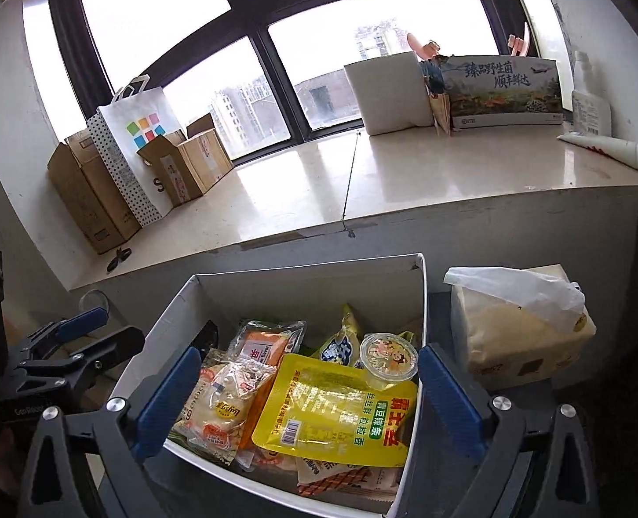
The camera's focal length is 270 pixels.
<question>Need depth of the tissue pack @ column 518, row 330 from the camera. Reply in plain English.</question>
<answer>About 16.8 centimeters.</answer>
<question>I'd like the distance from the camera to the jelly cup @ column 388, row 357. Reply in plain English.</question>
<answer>Approximately 19.1 centimeters.</answer>
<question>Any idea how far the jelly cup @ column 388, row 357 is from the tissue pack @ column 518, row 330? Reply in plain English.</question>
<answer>I'd say 11.2 centimeters.</answer>
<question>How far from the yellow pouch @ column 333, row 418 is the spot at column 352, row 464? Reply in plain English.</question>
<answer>About 4.1 centimeters apart.</answer>
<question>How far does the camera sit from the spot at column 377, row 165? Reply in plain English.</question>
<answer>Roughly 40.8 centimeters.</answer>
